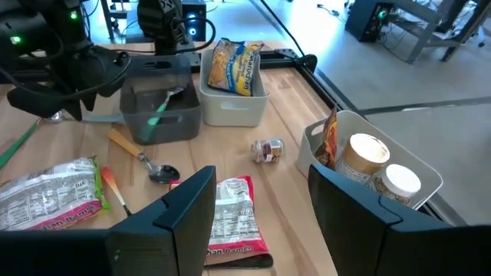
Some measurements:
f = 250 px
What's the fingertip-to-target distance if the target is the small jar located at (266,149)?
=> 336 mm, roughly.
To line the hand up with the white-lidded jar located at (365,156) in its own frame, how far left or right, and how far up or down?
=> It's 157 mm to the right and 90 mm down in the gripper's frame.
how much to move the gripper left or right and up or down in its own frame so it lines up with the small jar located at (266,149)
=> Aligning the claw with the small jar located at (266,149) in the tool frame takes 28 mm to the right and 121 mm down.
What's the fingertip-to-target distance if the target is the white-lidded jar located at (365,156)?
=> 284 mm, roughly.
